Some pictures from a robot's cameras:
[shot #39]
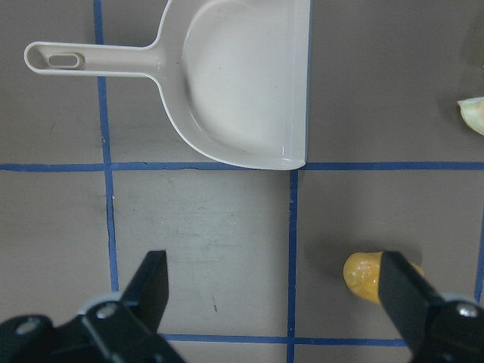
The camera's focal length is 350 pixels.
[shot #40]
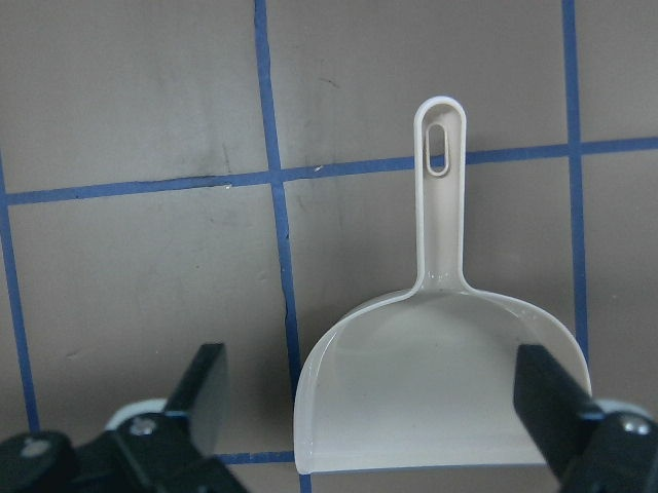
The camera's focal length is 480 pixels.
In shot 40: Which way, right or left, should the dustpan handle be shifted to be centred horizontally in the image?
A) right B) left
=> B
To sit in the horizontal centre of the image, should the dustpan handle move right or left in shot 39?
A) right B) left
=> A
